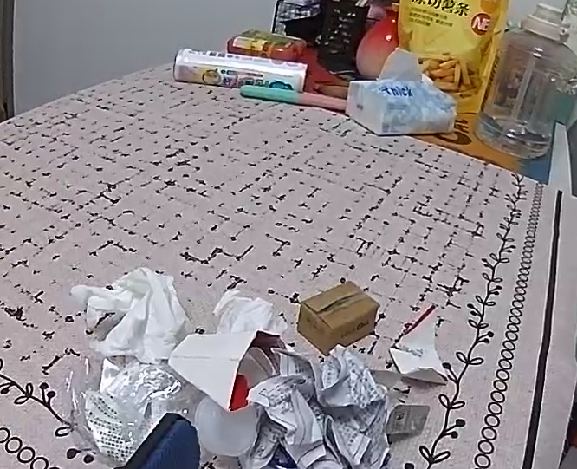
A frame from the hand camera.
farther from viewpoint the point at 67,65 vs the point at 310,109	The point at 67,65
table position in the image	254,197
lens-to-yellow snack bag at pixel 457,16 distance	79 centimeters
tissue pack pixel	399,107
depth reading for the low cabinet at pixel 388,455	No low cabinet visible
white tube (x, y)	240,68
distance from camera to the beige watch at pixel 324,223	No beige watch visible
